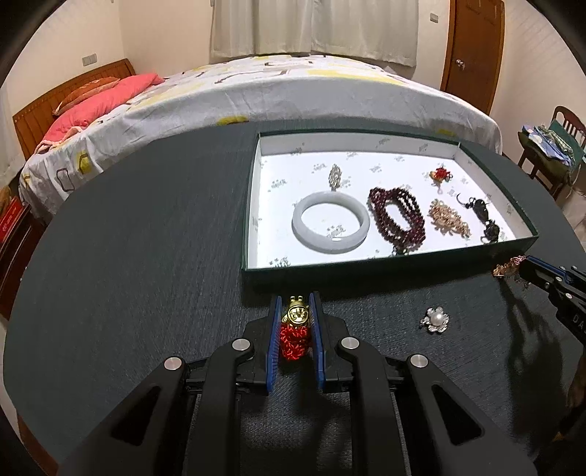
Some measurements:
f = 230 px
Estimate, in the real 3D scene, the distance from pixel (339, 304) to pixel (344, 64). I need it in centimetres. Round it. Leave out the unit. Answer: 112
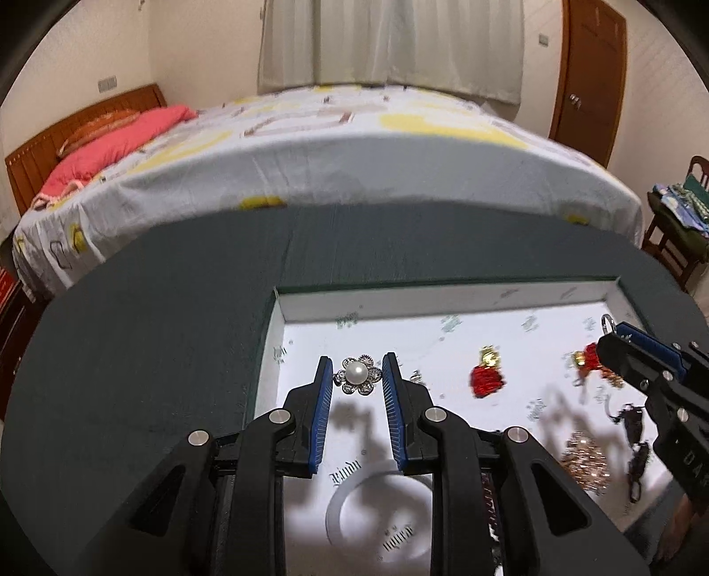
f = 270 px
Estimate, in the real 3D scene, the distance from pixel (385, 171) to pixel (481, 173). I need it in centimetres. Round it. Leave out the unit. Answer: 15
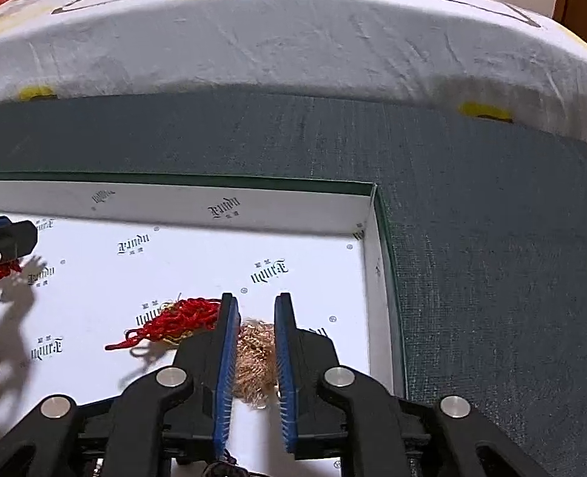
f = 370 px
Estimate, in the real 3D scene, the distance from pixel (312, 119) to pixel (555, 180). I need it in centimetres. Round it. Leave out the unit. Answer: 23
